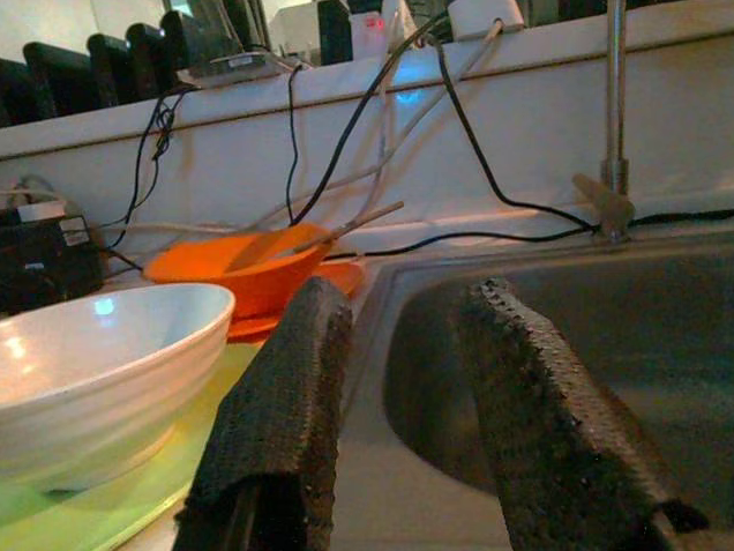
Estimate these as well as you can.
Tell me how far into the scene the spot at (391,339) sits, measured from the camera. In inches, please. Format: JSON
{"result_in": 14.4}

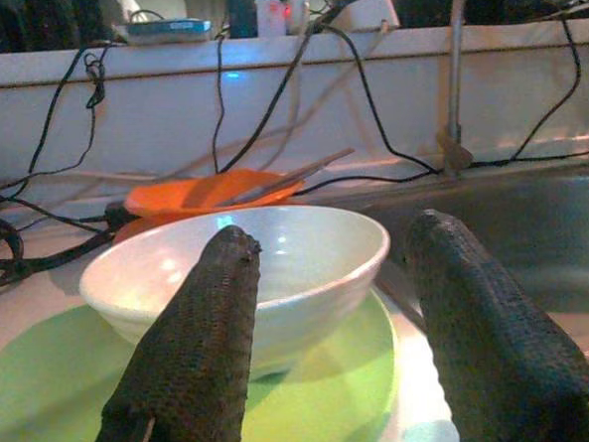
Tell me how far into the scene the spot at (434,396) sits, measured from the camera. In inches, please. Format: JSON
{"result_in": 8.2}

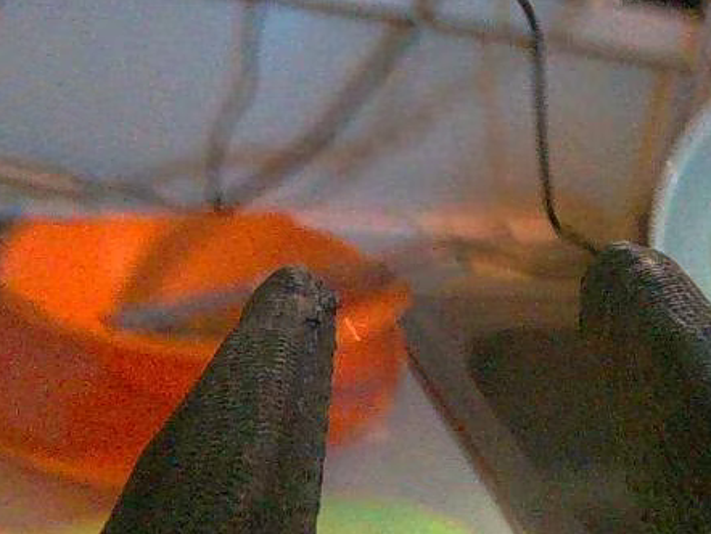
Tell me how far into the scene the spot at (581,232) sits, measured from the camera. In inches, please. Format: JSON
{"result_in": 23.0}

